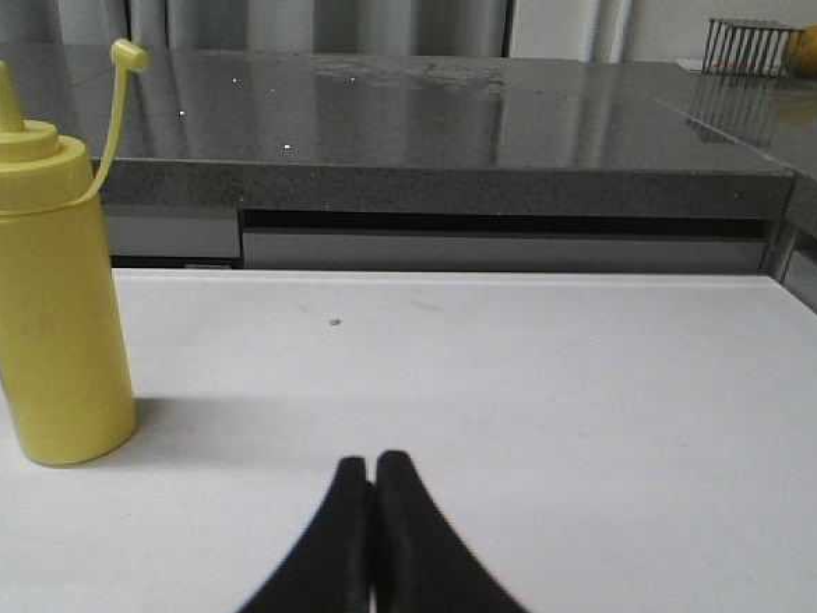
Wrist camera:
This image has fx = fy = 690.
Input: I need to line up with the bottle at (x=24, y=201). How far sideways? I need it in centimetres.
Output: Relative to the jaws, the side-to-side position of the bottle at (x=24, y=201) is 15.5 cm left.
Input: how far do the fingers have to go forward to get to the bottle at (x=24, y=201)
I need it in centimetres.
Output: Along the tool axis, the bottle at (x=24, y=201) sits beyond the tool tip by 20.0 cm.
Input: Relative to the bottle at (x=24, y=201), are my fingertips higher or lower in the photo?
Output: In the photo, the fingertips appear lower than the bottle at (x=24, y=201).
